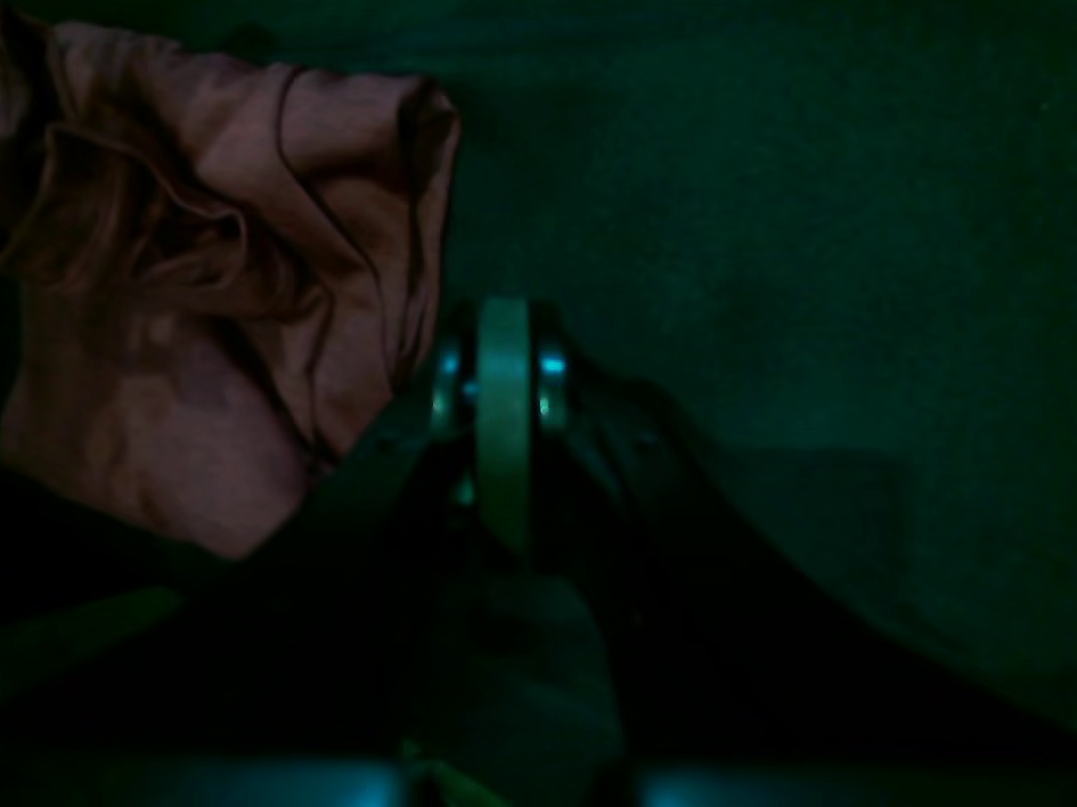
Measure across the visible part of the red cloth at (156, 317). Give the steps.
True size ≈ 18.3 cm
Edges: (123, 518), (201, 54)
Apparent size = √((201 - 123)² + (518 - 54)²) = 471 px
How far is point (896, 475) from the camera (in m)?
0.163
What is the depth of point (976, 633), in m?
0.159
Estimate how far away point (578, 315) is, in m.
0.198
